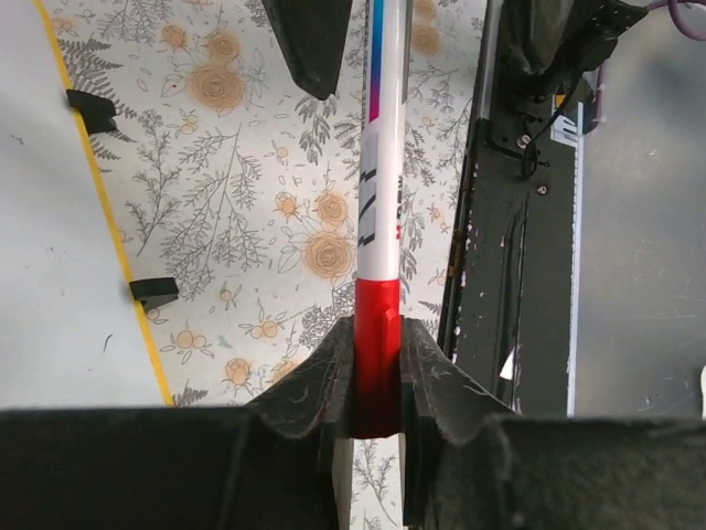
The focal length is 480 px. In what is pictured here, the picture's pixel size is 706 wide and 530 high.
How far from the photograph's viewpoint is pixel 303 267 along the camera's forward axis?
39.2cm

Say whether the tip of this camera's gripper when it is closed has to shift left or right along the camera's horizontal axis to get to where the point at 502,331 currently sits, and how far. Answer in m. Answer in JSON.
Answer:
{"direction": "right", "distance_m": 0.127}

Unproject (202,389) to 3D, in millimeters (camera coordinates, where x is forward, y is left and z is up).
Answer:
(349, 107, -89)

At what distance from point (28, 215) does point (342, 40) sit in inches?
9.30

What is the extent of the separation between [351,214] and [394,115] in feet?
1.019

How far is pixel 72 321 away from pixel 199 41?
0.265 m

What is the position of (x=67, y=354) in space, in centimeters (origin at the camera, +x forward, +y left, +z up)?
(27.2, 15.7, -5.0)

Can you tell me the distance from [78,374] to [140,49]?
272mm

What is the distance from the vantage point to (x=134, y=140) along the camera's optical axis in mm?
383

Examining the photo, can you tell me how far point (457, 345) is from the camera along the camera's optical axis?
41.0 cm

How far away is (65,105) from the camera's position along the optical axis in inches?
13.58

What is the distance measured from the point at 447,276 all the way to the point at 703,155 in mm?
411

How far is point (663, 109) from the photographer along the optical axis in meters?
0.567

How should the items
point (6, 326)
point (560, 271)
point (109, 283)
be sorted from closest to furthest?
point (6, 326) < point (109, 283) < point (560, 271)

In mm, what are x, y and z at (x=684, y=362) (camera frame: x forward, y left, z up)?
(473, -353, -104)

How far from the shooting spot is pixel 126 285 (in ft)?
1.070

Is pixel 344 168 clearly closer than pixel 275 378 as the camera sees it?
No

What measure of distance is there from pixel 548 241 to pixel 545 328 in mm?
90

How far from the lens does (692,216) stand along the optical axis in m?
0.533

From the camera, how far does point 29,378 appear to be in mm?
250

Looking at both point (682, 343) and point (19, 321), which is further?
point (682, 343)

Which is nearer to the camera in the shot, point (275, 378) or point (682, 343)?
point (275, 378)

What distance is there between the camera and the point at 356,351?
11.1 cm

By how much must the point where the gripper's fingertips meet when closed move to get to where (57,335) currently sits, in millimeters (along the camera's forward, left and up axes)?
(123, 172, -18)

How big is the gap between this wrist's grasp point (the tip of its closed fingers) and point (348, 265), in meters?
0.255

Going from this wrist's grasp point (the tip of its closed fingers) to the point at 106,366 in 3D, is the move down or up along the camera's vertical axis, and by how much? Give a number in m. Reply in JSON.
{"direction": "down", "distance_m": 0.039}

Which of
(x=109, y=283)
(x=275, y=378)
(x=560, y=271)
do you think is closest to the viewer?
(x=109, y=283)
